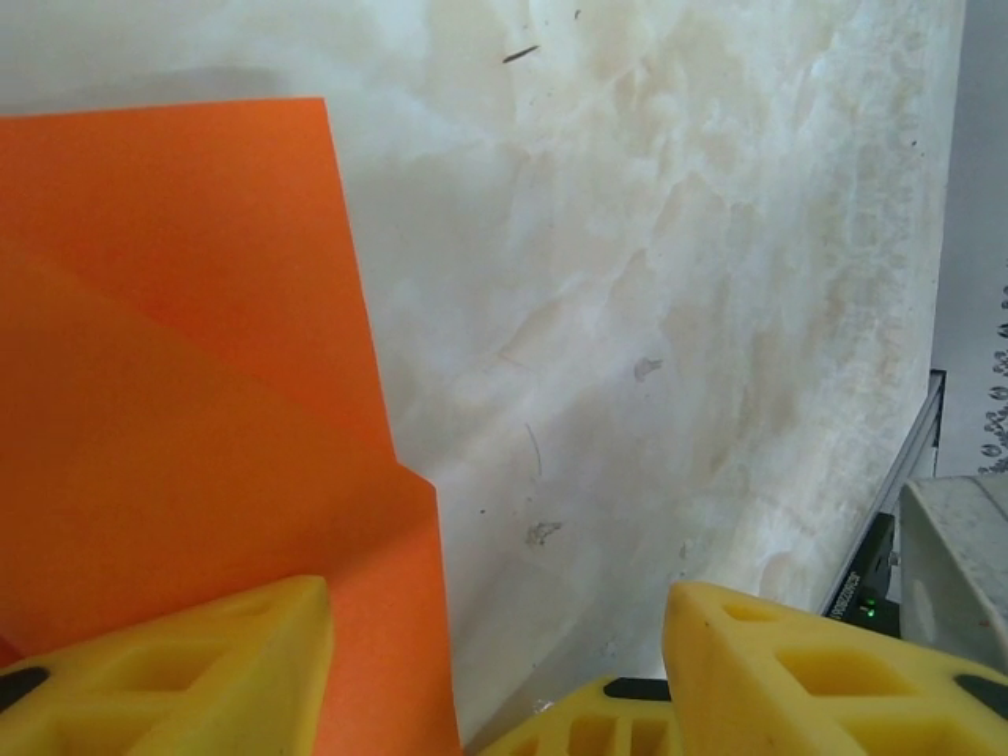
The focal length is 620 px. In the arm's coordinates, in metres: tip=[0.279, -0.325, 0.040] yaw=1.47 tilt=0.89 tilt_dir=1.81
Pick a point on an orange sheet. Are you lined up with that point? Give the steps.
Orange sheet: pixel (180, 471)
Going straight down, the gripper lands at: (408, 566)
Offset right in the image ≈ -0.036 m
Offset up in the image ≈ 0.026 m
Image right, in the arm's axes = (cos(yaw), sin(yaw)) = (cos(1.47), sin(1.47)) = (0.101, 0.995)
Image up, in the arm's axes = (-sin(yaw), cos(yaw)) = (-0.995, 0.101)
Move = offset right × image right + offset up × image up = -0.036 × (0.101, 0.995) + 0.026 × (-0.995, 0.101) = (-0.030, -0.033) m
Target = tip + move = (0.279, -0.325) + (-0.030, -0.033) = (0.249, -0.358) m
Distance to move = √((-0.030)² + (-0.033)²) = 0.045 m
Lined up (within 0.02 m)? 0.045 ≥ 0.02, so no
